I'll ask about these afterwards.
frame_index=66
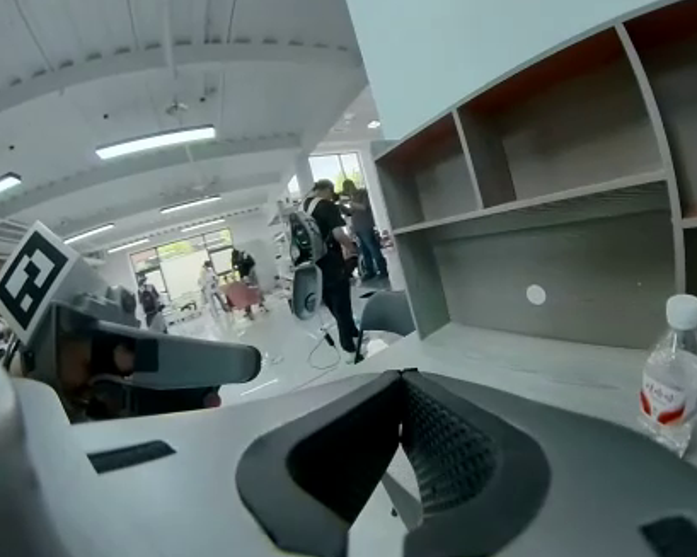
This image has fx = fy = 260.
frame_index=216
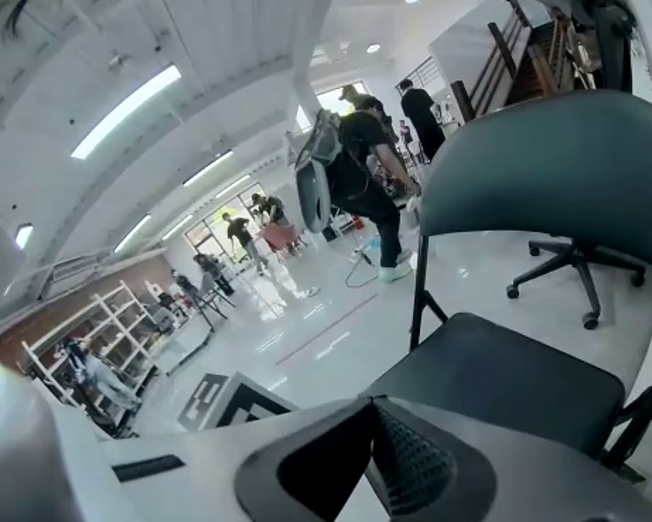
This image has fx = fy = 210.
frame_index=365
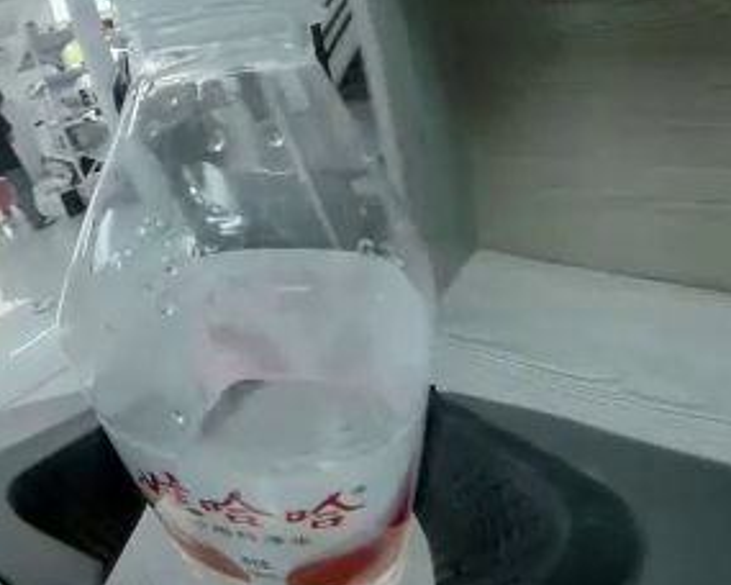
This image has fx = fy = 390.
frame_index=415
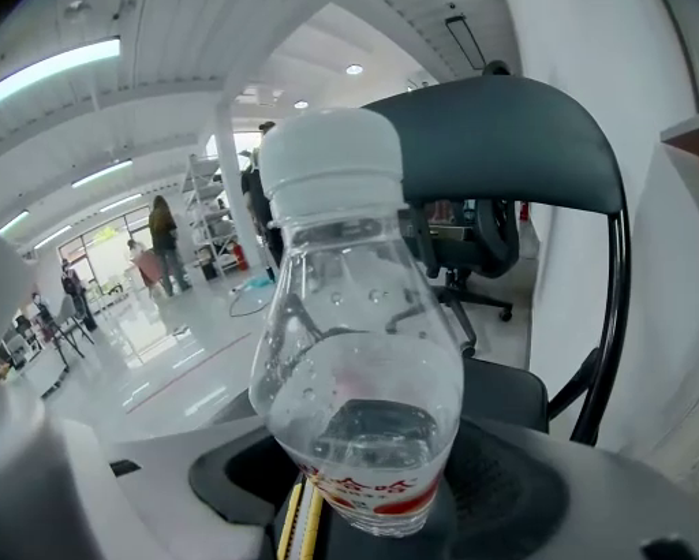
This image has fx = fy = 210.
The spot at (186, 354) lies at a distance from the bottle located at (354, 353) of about 67.7 inches.
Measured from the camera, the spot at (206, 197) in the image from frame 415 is 119.3 inches away.
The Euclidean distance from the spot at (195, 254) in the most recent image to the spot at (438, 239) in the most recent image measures 150.8 inches.
